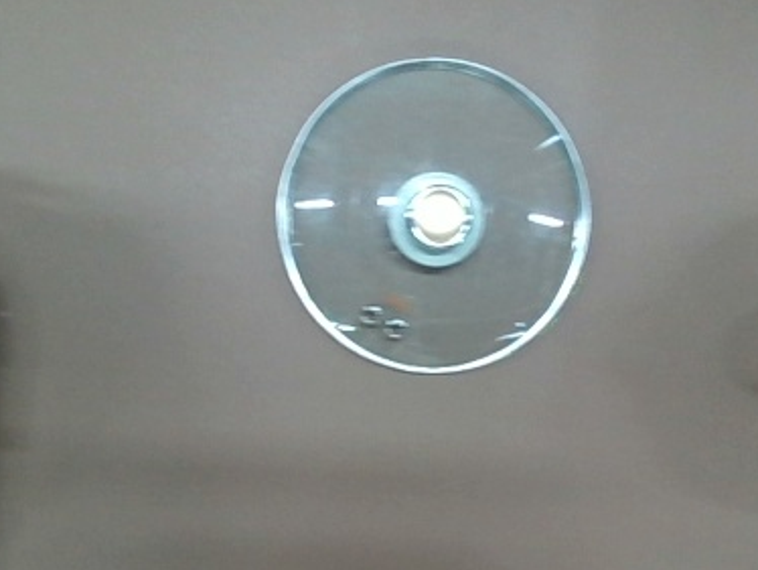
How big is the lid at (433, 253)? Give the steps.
True span ≈ 24.1 cm
Edge pixels: (433, 59), (433, 372)
Span in pixels = 372 - 59 = 313 px
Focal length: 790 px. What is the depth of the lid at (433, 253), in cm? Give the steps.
Distance from the camera = focal length × true span / span in pixels = 790 × 24.1 / 313 = 60.8 cm
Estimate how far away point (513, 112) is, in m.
0.61
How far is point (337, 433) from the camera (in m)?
0.64
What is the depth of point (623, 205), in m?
0.62
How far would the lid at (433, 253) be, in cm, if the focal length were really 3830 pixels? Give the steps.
Distance from the camera = focal length × true span / span in pixels = 3830 × 24.1 / 313 = 294.9 cm
